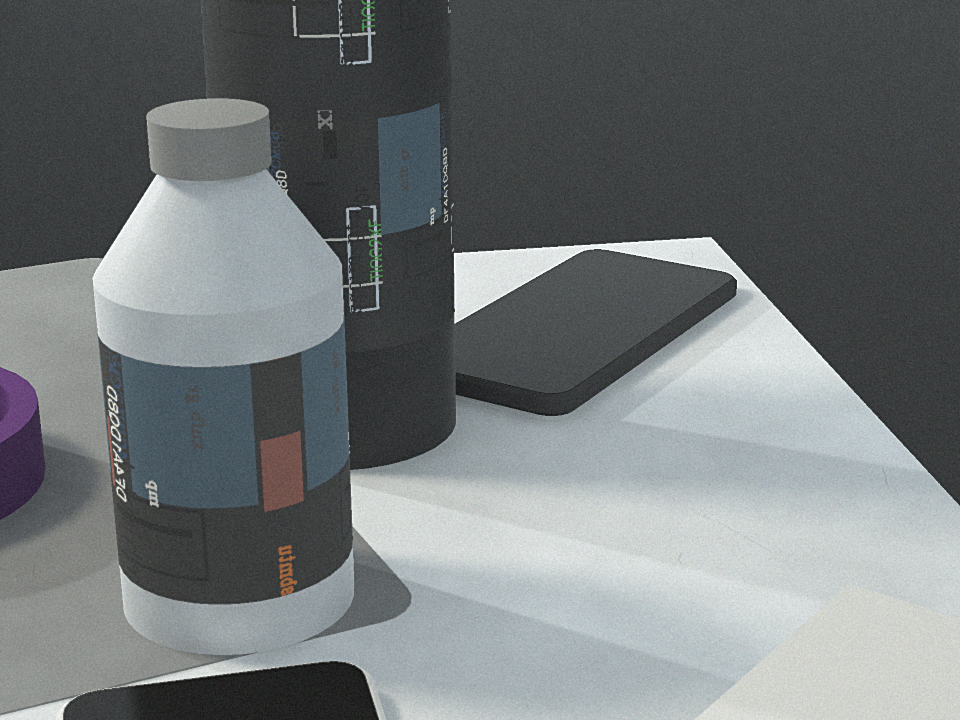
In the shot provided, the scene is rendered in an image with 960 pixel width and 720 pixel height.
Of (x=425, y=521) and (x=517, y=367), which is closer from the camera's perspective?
(x=425, y=521)

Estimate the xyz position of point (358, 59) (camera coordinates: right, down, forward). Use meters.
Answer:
(-0.035, -0.087, 0.524)

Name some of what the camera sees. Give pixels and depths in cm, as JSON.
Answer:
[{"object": "bottle", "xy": [225, 395], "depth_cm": 44.2}]

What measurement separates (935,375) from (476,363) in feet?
5.957

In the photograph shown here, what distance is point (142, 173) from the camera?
3.246 metres

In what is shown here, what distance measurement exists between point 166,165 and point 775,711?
0.639ft

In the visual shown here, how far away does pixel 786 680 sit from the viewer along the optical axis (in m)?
0.380

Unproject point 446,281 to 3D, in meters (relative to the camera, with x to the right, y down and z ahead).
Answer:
(-0.011, -0.025, 0.574)

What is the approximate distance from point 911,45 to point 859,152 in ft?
3.118

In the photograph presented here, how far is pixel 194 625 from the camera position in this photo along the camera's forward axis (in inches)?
18.40

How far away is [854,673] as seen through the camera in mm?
383

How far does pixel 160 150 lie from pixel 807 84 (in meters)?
3.517

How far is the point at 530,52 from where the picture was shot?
413.7 centimetres

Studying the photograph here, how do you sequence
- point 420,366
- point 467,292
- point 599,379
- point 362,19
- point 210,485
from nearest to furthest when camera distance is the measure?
1. point 210,485
2. point 362,19
3. point 420,366
4. point 599,379
5. point 467,292

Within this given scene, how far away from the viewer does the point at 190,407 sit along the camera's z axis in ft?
1.455

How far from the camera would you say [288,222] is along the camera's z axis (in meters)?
0.450

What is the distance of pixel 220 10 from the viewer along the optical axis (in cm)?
53.0

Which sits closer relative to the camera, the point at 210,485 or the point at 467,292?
the point at 210,485
